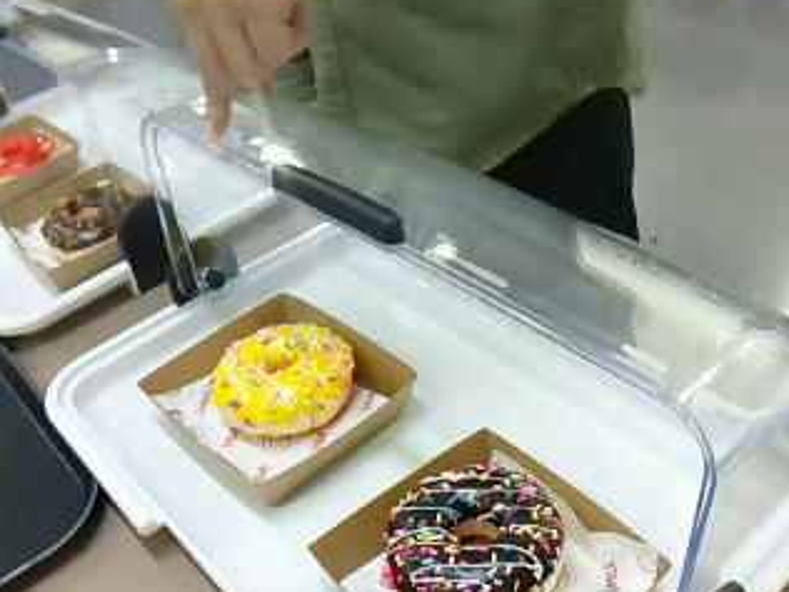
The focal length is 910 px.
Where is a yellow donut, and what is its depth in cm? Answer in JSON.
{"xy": [280, 378], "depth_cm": 56.5}
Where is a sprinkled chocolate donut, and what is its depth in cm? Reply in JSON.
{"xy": [475, 538], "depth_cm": 44.5}
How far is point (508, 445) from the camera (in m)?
0.493
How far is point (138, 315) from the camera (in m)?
0.714
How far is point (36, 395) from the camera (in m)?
0.641
